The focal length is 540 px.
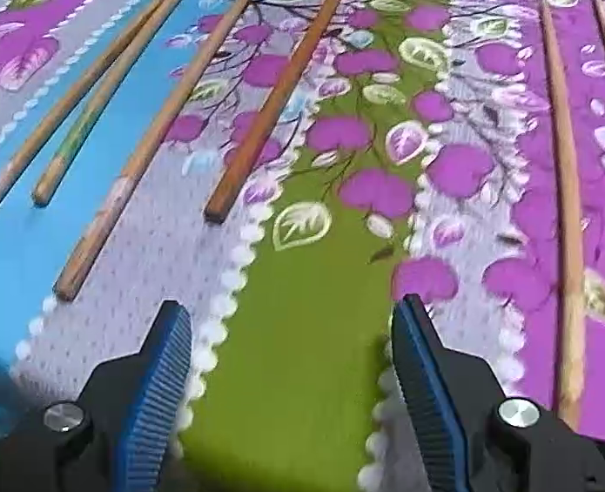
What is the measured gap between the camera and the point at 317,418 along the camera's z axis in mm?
128

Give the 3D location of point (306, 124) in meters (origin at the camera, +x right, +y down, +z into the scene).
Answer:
(0.002, -0.045, 0.196)

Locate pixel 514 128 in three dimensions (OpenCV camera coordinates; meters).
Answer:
(0.081, -0.043, 0.187)

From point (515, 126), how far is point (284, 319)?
0.115 metres

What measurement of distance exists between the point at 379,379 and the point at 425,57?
0.148 m

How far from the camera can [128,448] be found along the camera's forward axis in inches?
3.05

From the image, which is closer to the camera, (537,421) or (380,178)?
(537,421)

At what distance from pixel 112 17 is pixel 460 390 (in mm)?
274

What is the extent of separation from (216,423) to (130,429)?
5.1 centimetres

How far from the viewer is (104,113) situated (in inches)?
8.32

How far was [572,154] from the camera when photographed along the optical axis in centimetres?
16.9

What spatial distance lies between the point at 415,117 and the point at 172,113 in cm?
9.5

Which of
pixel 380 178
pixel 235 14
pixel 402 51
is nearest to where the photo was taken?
pixel 380 178

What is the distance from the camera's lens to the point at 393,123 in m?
0.193

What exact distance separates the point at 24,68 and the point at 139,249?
158mm

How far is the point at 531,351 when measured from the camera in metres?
0.133

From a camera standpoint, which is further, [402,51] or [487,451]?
[402,51]

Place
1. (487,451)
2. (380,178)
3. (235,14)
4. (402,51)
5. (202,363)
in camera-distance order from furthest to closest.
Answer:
(235,14)
(402,51)
(380,178)
(202,363)
(487,451)

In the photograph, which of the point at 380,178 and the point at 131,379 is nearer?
the point at 131,379

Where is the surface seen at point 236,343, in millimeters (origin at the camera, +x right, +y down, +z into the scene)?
(-18, 27, 143)

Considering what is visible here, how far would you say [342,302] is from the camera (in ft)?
0.487

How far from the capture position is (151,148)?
7.50 inches

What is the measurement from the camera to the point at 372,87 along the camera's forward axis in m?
0.208
